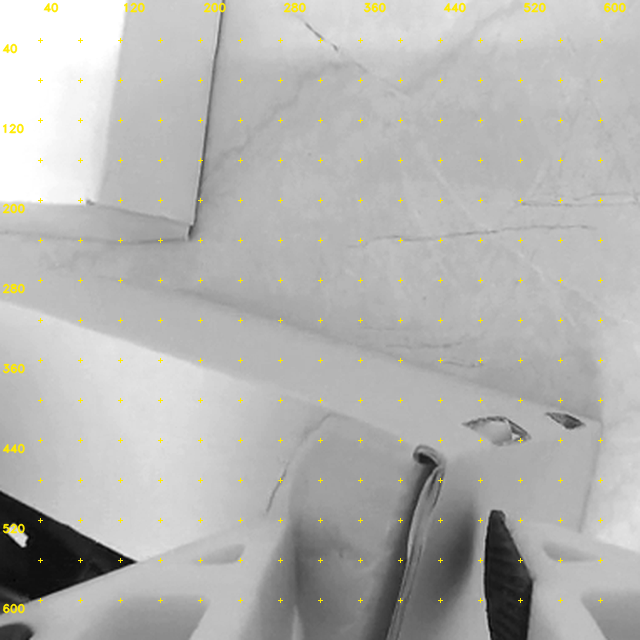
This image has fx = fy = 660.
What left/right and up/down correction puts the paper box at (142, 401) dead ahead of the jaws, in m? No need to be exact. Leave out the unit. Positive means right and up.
(-0.04, 0.01)

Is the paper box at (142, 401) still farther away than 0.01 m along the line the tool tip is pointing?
yes

